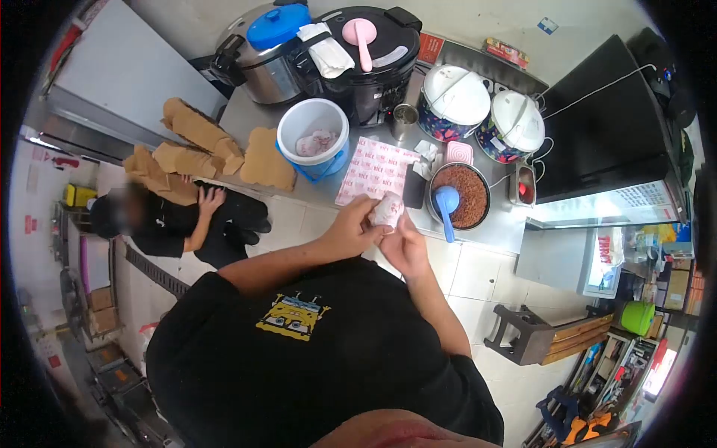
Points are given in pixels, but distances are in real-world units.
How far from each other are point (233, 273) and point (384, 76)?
0.67 m

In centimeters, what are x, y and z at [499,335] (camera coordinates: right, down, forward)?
(105.1, 87.1, 135.3)

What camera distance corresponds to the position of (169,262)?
5.378 ft

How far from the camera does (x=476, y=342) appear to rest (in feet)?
5.12

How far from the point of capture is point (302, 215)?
1.64 m

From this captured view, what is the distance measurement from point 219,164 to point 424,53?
1014 millimetres

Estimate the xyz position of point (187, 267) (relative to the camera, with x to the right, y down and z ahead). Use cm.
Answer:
(-157.7, 42.2, 160.7)

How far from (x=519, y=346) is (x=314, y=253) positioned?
1.57 metres

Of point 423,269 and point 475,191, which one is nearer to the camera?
point 423,269

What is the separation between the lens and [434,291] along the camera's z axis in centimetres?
44.7

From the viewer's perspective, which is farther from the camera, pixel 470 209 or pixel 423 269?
pixel 470 209

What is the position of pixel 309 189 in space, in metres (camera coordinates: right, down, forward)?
(-0.209, -0.126, 0.903)

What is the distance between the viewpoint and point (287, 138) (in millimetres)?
691

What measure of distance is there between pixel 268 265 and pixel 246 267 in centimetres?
4.5

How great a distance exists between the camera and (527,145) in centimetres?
64.5

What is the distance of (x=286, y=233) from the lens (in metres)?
1.65

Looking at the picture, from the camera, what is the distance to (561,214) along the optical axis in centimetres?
105.7

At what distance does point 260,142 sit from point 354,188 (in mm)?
447

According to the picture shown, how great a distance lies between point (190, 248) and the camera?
904 mm

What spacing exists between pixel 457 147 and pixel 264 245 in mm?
1432
